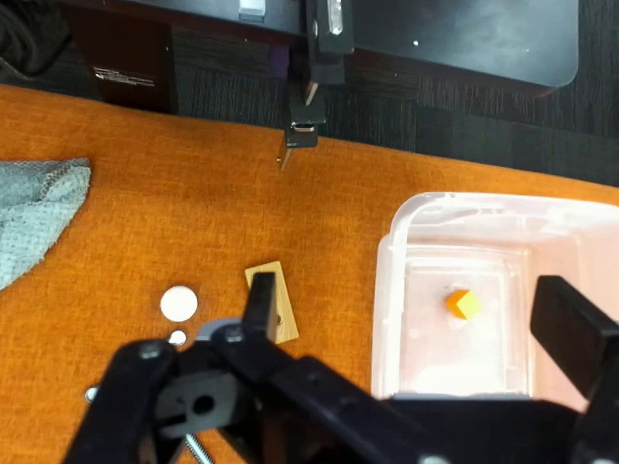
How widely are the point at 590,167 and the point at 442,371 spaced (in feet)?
2.924

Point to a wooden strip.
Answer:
(285, 307)

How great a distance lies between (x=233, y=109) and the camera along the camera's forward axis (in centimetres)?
107.6

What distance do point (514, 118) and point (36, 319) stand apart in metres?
1.084

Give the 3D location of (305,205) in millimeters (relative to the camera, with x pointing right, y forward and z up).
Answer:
(-4, 547, 30)

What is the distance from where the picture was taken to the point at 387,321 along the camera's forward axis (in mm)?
419

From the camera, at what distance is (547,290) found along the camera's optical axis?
14.9 cm

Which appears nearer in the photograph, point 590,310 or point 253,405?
point 253,405

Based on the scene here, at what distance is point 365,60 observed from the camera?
0.872 feet

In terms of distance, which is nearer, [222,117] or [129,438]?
[129,438]

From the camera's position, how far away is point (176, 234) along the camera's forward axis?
0.512m

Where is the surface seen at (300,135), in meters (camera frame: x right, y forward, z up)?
(-0.006, 0.309, 0.063)

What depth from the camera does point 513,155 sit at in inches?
44.55

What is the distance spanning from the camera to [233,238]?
1.718 feet

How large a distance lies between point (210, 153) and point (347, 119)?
1.924 feet

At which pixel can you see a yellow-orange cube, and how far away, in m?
[463,303], 0.537 m

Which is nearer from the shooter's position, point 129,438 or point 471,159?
point 129,438

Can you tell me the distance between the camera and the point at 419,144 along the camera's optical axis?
1.084 m

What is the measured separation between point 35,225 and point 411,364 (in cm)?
42.5
